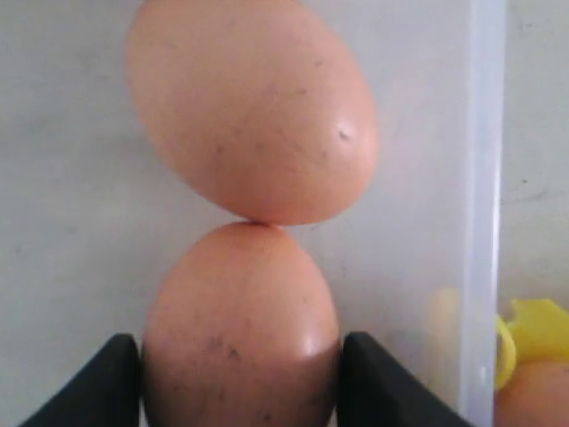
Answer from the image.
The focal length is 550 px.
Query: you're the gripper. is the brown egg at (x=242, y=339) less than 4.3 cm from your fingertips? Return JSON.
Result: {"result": true}
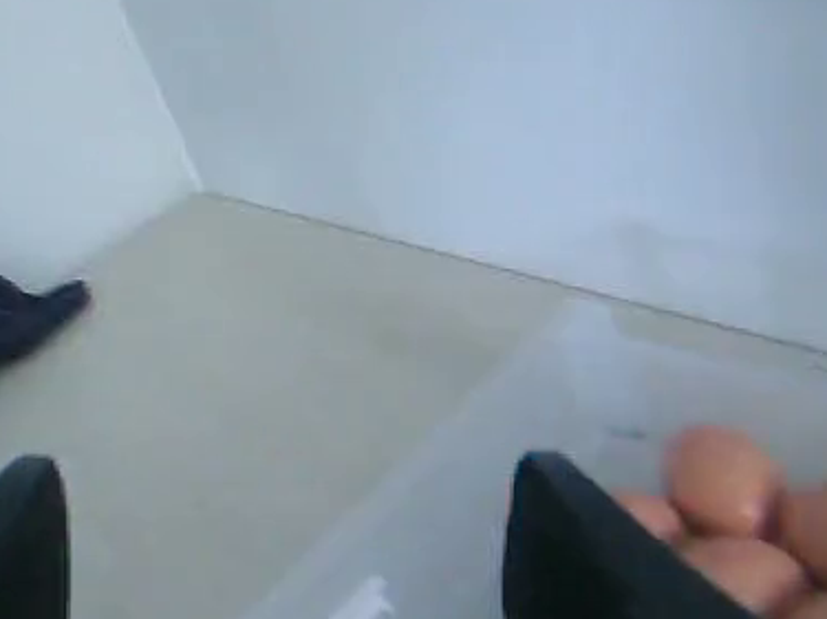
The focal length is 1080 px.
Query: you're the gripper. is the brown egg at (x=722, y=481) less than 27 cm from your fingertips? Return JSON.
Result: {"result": false}
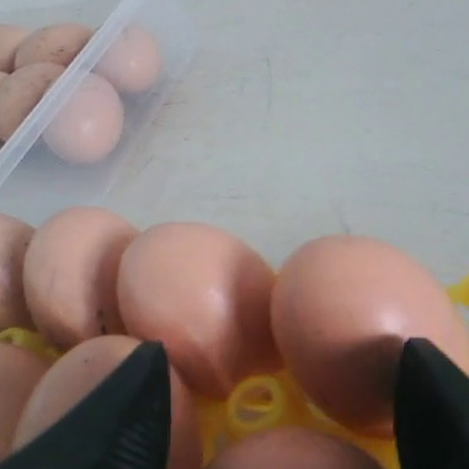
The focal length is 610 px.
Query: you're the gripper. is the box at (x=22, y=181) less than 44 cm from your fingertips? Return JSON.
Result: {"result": true}
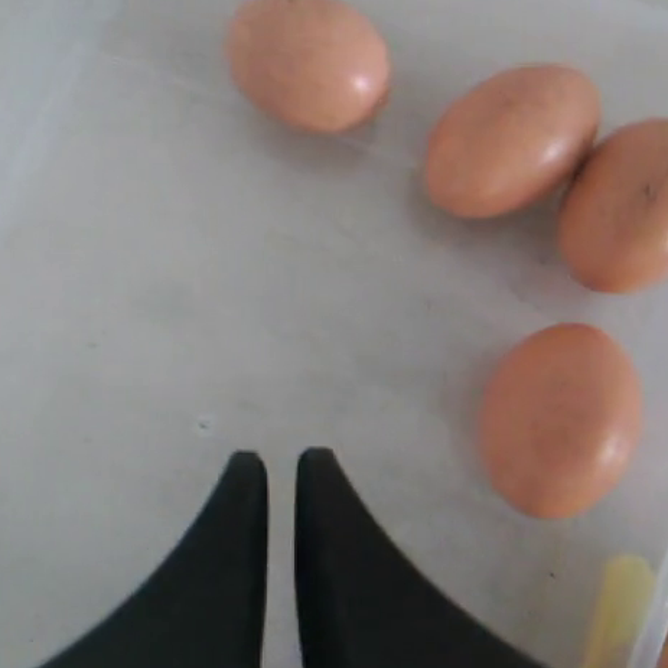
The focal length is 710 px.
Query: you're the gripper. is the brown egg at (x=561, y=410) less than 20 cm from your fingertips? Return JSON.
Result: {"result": true}
